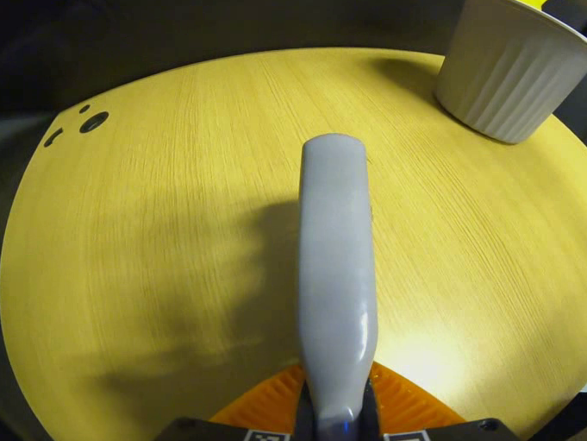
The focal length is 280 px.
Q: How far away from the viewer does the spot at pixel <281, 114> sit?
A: approximately 29.1 cm
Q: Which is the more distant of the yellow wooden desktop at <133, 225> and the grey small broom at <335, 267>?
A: the yellow wooden desktop
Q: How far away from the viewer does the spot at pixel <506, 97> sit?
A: approximately 22.4 cm
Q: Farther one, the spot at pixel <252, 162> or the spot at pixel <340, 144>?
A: the spot at pixel <252, 162>
